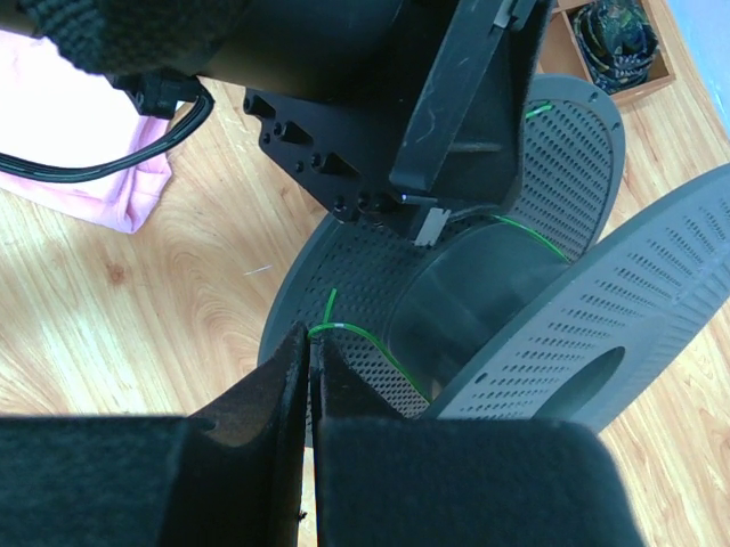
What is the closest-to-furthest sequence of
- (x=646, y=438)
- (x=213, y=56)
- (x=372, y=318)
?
(x=213, y=56), (x=372, y=318), (x=646, y=438)

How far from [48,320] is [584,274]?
0.36 meters

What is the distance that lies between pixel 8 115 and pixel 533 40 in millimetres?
349

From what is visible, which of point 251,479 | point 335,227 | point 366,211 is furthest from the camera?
point 335,227

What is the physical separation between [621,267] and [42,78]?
1.228 ft

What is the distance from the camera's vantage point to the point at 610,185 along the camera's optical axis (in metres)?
0.24

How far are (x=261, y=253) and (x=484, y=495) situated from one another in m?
0.36

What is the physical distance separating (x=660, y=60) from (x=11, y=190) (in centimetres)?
54.2

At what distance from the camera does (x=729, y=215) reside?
141 millimetres

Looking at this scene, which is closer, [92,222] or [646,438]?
[92,222]

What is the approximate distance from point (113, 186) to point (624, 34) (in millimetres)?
420

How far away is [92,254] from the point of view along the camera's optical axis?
0.35 m

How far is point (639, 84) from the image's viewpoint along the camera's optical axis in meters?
0.44

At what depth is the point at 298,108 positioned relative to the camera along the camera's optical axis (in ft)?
0.40

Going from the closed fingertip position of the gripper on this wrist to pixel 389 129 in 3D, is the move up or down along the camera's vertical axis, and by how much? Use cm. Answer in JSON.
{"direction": "up", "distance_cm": 4.8}

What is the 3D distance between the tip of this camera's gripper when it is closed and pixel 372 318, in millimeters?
36

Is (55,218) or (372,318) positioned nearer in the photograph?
(372,318)

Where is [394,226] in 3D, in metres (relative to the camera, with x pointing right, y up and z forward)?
(0.006, 0.010, 0.106)

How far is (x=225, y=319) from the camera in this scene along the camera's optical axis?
14.56 inches

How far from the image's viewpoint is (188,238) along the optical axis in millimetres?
367

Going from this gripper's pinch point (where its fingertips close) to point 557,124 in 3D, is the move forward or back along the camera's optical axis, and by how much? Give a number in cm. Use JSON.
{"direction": "forward", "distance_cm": 3.6}

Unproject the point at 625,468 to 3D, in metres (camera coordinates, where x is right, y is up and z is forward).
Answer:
(0.236, -0.178, 0.460)

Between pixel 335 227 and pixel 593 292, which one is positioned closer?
pixel 593 292

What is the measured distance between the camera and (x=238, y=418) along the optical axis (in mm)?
76

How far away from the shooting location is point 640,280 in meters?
0.14

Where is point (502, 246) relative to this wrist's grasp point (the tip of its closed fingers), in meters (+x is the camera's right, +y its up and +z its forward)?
(0.067, 0.029, 0.038)

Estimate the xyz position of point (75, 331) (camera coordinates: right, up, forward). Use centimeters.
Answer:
(-20.9, -4.2, 34.0)
